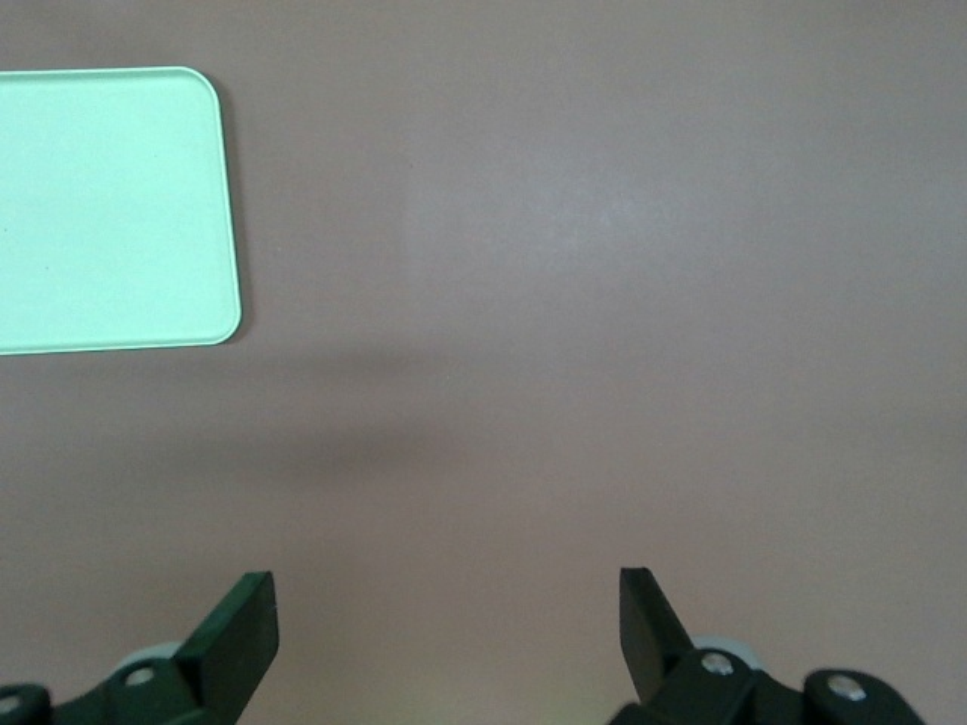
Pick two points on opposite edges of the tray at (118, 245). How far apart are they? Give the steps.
Real span ≈ 26.9 cm
Opposite edges: (113, 70), (120, 348)
Apparent span = √((120 − 113)² + (348 − 70)²) = 278 px
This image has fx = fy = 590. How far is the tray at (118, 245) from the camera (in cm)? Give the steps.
Distance from the camera = focal length × real span ÷ apparent span = 590 × 26.9 ÷ 278 = 57.1 cm
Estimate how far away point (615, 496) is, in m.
0.637
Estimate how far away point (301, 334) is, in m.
0.602
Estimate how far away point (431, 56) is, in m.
0.564
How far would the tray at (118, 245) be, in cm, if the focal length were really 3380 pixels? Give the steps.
Distance from the camera = focal length × real span ÷ apparent span = 3380 × 26.9 ÷ 278 = 327.1 cm
